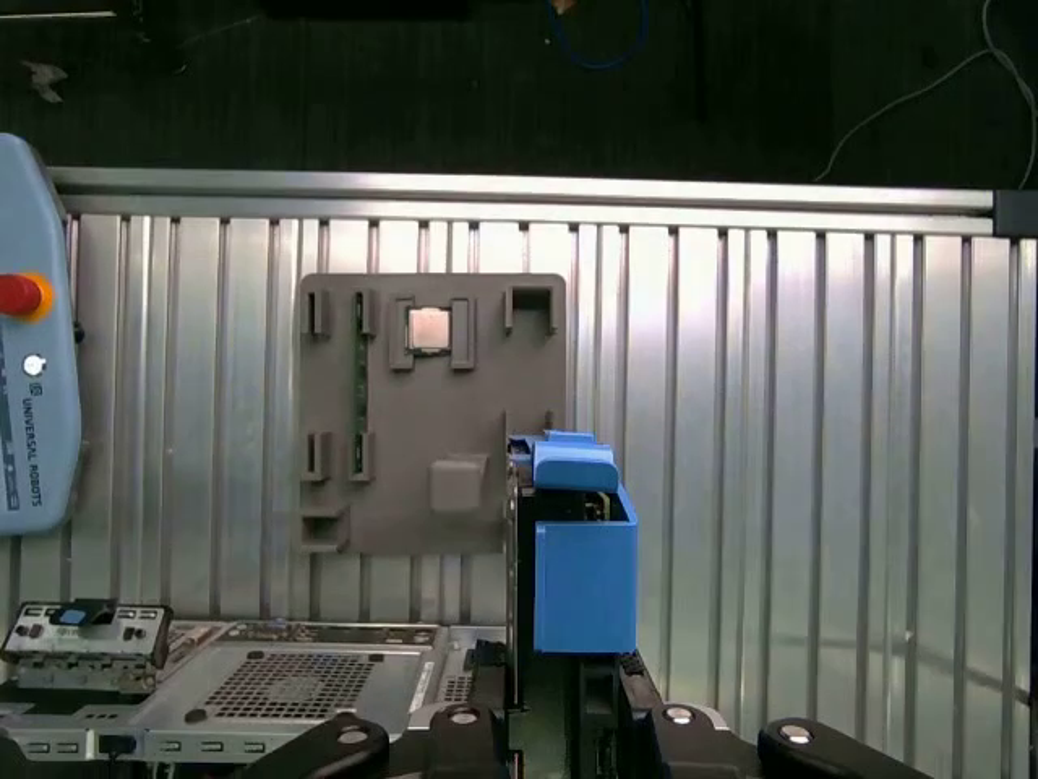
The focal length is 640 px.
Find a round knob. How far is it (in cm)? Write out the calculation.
Location: (20, 291)
Opposite edges: (21, 275), (21, 315)
Size in the image = 315 - 275 = 40 px
Real size ~ 2.8 cm
Distance = focal length * real size / size in the image = 640 * 2.8 / 40 = 44.8 cm
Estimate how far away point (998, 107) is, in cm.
134.9
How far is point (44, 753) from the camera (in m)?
0.332
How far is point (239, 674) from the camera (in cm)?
39.9
